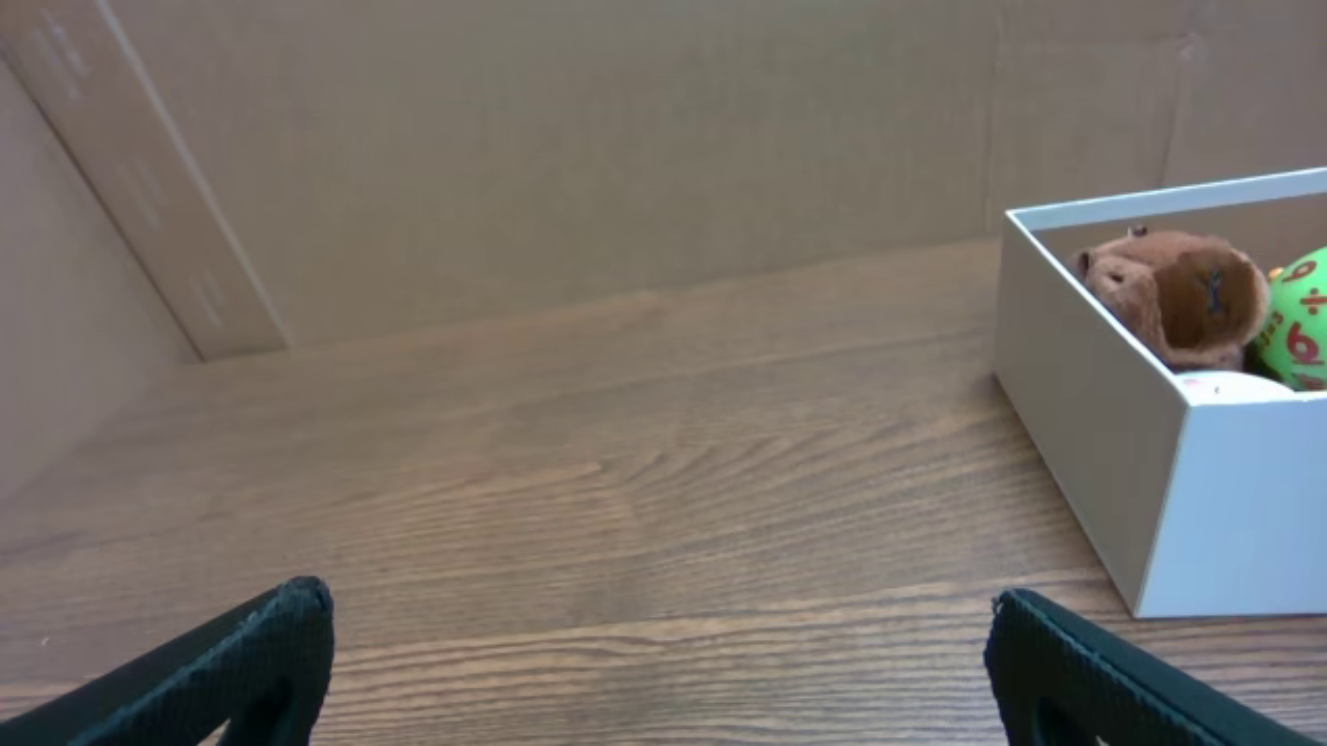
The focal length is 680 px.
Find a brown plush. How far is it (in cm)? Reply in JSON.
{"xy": [1176, 282], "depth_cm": 27.6}
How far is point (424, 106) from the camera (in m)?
0.542
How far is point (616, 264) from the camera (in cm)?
60.9
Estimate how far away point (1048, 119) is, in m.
0.540
